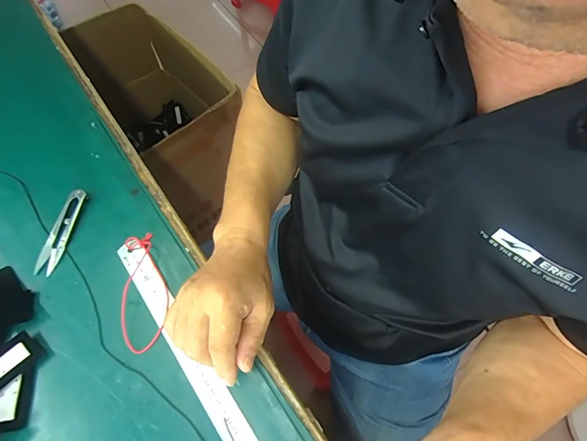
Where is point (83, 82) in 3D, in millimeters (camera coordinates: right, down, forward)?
(-304, -200, 500)

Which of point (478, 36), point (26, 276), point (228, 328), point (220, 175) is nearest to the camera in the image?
point (478, 36)

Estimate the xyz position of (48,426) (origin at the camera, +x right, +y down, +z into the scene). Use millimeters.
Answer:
(-226, 190, 318)

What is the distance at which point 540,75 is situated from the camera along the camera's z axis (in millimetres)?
166

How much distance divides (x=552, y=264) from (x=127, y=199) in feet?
1.378

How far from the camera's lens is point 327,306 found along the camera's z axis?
1.467 feet

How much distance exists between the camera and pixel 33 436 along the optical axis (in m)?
0.313

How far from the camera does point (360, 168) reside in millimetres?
268

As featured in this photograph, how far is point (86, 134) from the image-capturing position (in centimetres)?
47.1

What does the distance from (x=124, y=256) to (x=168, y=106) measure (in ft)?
3.130

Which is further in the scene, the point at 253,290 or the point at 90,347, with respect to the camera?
the point at 90,347

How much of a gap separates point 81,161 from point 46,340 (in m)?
0.222

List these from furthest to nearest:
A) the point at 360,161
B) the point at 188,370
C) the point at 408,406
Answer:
the point at 408,406, the point at 188,370, the point at 360,161

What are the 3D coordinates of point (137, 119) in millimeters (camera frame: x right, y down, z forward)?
(-511, -332, 1132)

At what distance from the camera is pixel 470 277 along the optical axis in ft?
0.829

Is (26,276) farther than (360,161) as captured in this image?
Yes

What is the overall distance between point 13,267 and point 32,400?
14.2 centimetres

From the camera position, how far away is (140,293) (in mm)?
376

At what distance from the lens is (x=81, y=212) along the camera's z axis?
408mm

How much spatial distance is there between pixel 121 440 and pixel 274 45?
16.94 inches

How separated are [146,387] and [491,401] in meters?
0.319

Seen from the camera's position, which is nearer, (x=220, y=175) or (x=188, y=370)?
(x=188, y=370)

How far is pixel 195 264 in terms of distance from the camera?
389 mm
